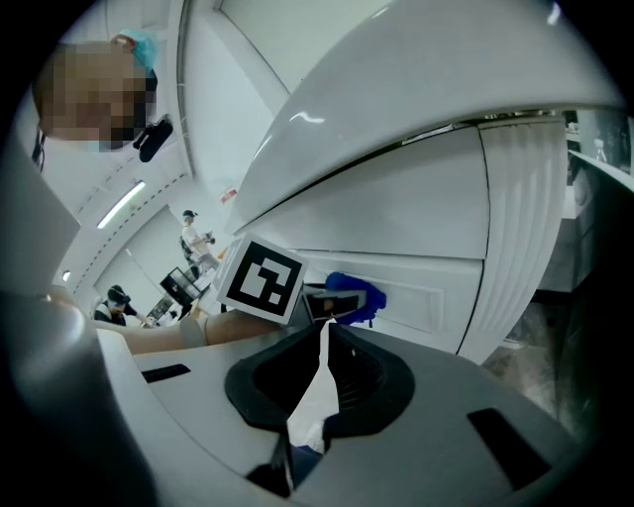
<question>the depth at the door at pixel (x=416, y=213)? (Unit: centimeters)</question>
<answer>9.8 centimeters.</answer>
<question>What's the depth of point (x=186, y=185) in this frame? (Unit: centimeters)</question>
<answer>321.7 centimeters.</answer>
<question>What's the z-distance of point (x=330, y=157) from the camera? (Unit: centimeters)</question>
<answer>6.9 centimeters.</answer>
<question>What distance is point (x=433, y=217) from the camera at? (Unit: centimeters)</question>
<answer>9.0 centimeters.</answer>
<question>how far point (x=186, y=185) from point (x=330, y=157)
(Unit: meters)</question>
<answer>5.263 meters.</answer>
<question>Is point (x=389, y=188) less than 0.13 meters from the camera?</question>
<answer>Yes.</answer>
